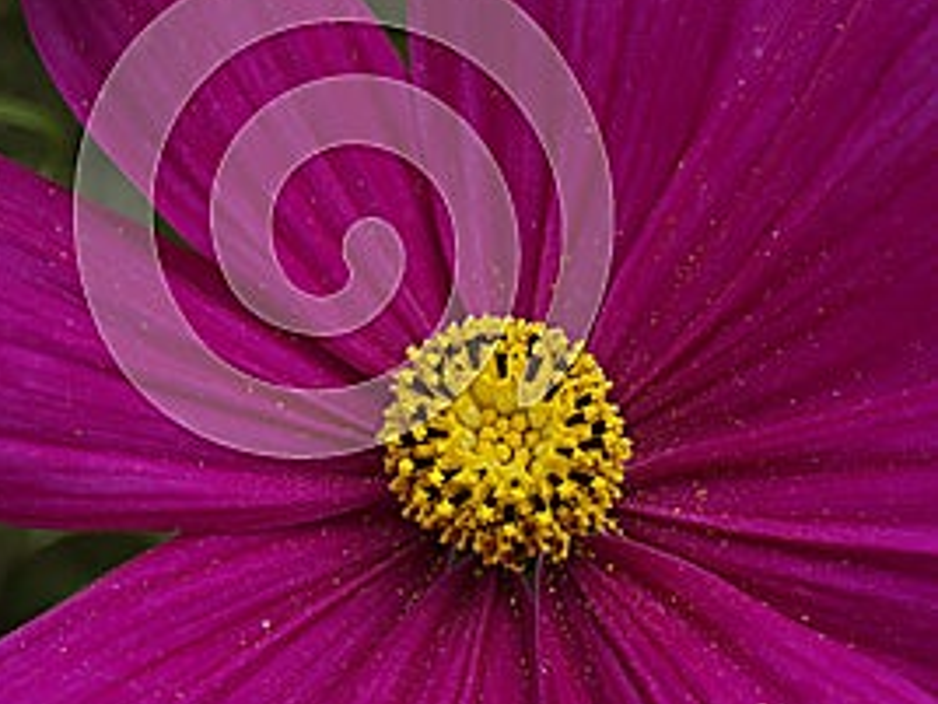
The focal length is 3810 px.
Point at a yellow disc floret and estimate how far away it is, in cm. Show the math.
Location: (505, 443)
Opposite edges: (428, 341), (579, 537)
Size in the image = sqrt((579 - 428)**2 + (537 - 341)**2) = 247 px
True size ~ 1.4 cm
Depth = focal length * true size / size in the image = 3810 * 1.4 / 247 = 21.6 cm
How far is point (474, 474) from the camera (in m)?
0.22
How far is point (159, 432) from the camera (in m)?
0.21
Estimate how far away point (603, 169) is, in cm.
22.6
